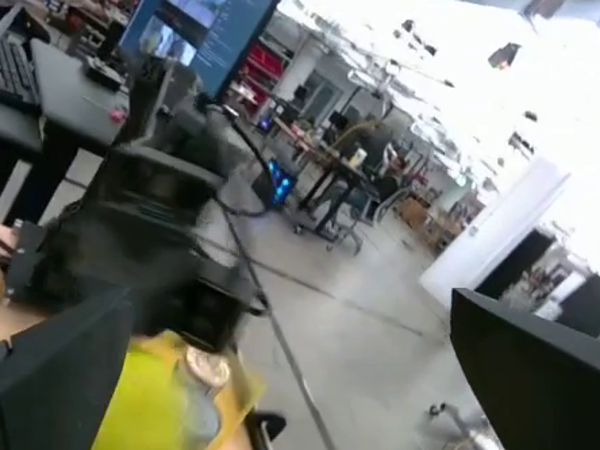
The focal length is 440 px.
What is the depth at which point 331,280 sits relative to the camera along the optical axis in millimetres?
4643

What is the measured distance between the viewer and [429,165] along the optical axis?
6.028 metres

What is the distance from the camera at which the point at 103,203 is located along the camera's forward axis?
0.739ft

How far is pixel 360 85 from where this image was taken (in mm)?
5836

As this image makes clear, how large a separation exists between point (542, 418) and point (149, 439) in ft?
1.916

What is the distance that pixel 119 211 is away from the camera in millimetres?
228

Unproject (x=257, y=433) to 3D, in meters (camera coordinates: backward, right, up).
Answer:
(-0.730, -0.073, -0.351)

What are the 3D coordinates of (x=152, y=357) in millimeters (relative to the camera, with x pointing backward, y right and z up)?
(-698, -244, -219)

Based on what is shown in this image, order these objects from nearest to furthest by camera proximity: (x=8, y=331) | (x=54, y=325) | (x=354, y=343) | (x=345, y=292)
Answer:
1. (x=54, y=325)
2. (x=8, y=331)
3. (x=354, y=343)
4. (x=345, y=292)

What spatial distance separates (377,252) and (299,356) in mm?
4067

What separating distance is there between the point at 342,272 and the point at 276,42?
123.77 inches

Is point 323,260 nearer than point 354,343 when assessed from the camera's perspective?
No

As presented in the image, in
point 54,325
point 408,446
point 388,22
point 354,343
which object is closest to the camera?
point 54,325

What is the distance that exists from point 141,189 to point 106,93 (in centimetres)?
116.3

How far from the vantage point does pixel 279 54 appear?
584.7cm

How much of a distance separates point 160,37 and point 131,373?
947 mm

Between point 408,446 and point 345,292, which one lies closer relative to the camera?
point 408,446

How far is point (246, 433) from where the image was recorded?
2.398ft

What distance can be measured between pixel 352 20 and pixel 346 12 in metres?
0.119

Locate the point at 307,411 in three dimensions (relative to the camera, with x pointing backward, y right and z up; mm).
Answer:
(-2481, 37, -1055)

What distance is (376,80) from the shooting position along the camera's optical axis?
5805 mm

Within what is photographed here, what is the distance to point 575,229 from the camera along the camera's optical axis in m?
4.959

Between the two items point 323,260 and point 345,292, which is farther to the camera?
point 323,260
